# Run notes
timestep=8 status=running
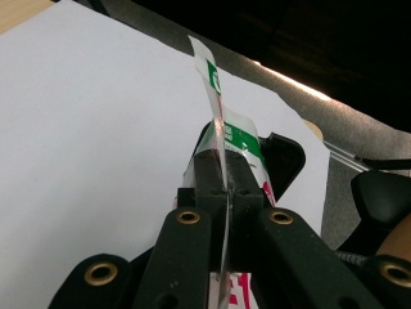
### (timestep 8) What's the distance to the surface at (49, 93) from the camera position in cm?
34.9

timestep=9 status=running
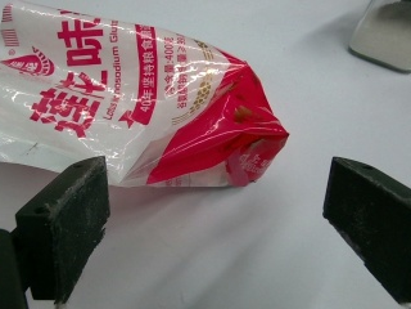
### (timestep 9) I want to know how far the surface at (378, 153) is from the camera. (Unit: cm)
21.9

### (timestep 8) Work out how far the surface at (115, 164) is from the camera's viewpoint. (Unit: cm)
31.9

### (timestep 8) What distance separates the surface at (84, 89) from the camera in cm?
36.7

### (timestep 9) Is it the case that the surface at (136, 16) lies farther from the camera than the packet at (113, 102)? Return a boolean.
True

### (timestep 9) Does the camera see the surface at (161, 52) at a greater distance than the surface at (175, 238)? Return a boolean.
False

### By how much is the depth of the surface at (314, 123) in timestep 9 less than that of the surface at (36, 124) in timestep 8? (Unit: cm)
8.8

